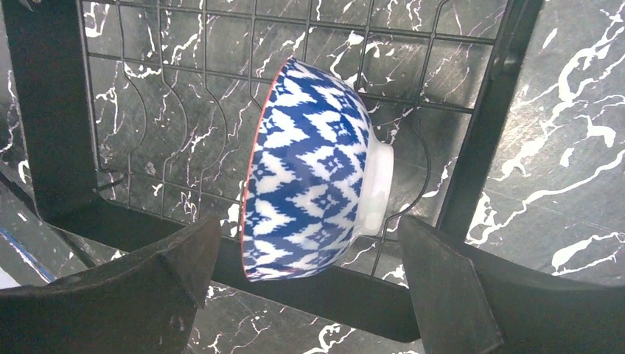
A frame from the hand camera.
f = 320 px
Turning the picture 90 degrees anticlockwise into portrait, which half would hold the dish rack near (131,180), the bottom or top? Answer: bottom
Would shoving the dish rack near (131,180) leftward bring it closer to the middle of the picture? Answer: no
